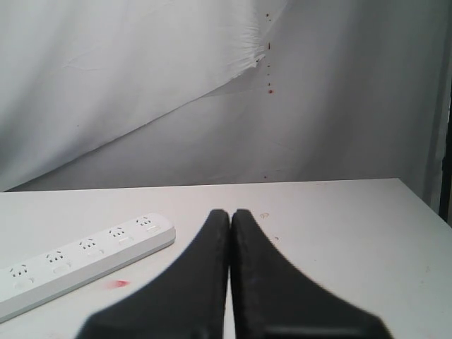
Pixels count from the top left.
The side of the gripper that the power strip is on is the left.
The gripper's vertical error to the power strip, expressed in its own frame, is 0.21 m down.
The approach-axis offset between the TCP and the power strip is 0.27 m.
